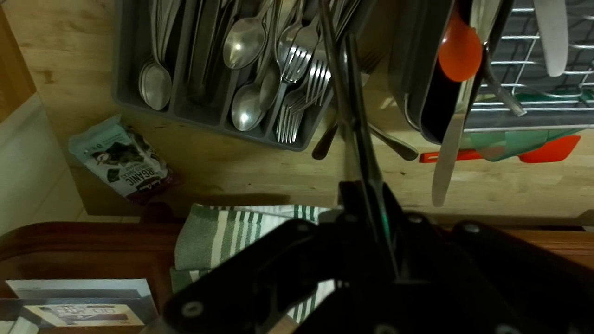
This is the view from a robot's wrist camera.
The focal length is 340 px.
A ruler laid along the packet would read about 12.9 cm.
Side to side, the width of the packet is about 8.7 cm.
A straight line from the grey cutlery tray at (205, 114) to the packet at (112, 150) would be 13.9 cm long.
